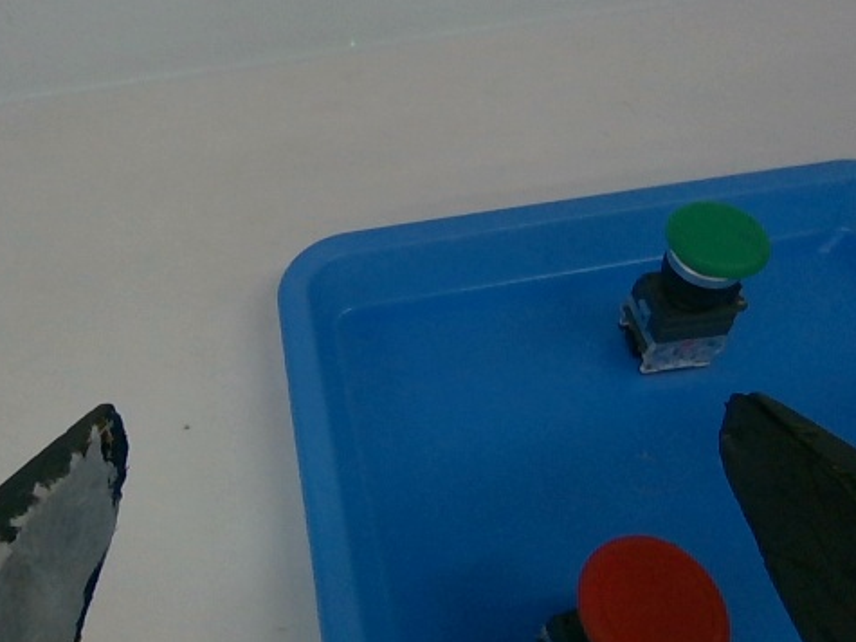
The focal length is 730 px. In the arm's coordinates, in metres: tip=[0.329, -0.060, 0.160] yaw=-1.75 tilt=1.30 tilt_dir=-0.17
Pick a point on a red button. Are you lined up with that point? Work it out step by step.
Red button: pixel (653, 614)
Where the gripper would land if lowered vertically: below the picture
Error right in the picture ≈ 0.062 m
Error up in the picture ≈ 0.011 m
Picture right, in the arm's axes = (cos(yaw), sin(yaw)) = (cos(-1.75), sin(-1.75)) = (-0.178, -0.984)
Picture up, in the arm's axes = (-sin(yaw), cos(yaw)) = (0.984, -0.178)
Move = error right · picture right + error up · picture up = 0.062 · (-0.178, -0.984) + 0.011 · (0.984, -0.178) = (0.000, -0.063) m
Goal = tip + move = (0.329, -0.060) + (0.000, -0.063) = (0.329, -0.123) m
Length of the move = √(0.000² + (-0.063)²) = 0.063 m
Lined up (within 0.02 m)? 0.063 ≥ 0.02, so no
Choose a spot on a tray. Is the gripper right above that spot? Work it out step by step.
Tray: pixel (485, 435)
Where the gripper would land if lowered vertically: below the picture
Error right in the picture ≈ 0.036 m
Error up in the picture ≈ 0.106 m
Picture right, in the arm's axes = (cos(yaw), sin(yaw)) = (cos(-1.75), sin(-1.75)) = (-0.178, -0.984)
Picture up, in the arm's axes = (-sin(yaw), cos(yaw)) = (0.984, -0.178)
Move = error right · picture right + error up · picture up = 0.036 · (-0.178, -0.984) + 0.106 · (0.984, -0.178) = (0.098, -0.054) m
Goal = tip + move = (0.329, -0.060) + (0.098, -0.054) = (0.427, -0.114) m
Length of the move = √(0.098² + (-0.054)²) = 0.112 m
Lined up (within 0.02 m)? 0.112 ≥ 0.02, so no
